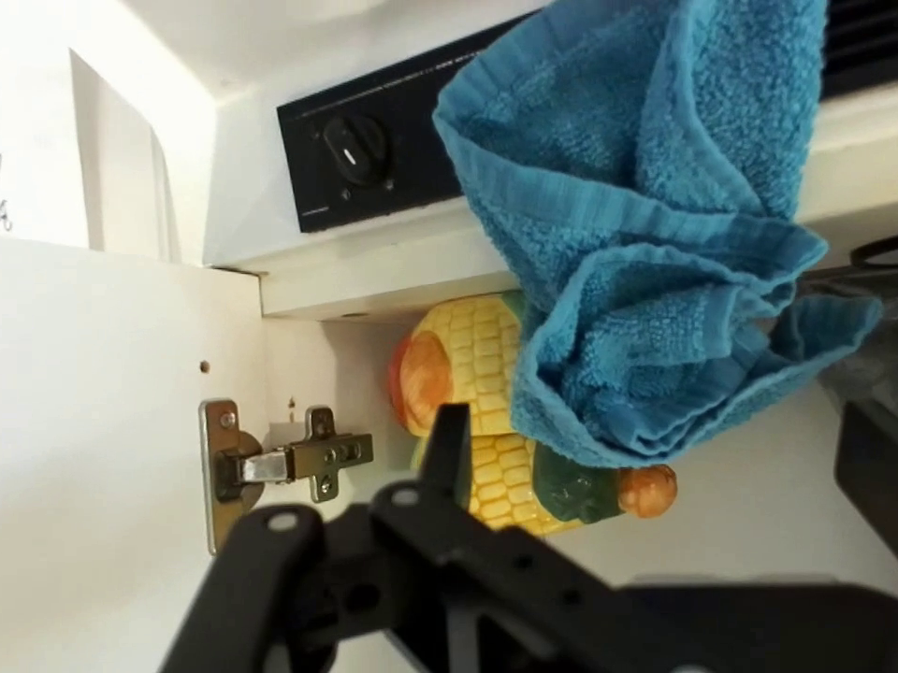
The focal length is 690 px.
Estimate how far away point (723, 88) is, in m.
0.19
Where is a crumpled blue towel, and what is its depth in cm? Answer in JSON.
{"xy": [619, 225], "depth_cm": 20.4}
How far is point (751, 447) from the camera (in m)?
0.49
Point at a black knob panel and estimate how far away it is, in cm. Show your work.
Pixel: (368, 150)
Endpoints: (339, 115), (379, 180)
Size in the image = sqrt((379 - 339)^2 + (180 - 115)^2) = 76 px
Actual size: about 2.7 cm
Depth = focal length * actual size / size in the image = 690 * 2.7 / 76 = 24.5 cm
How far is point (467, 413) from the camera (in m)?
0.15
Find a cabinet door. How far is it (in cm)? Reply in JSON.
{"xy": [67, 392], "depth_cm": 24.3}
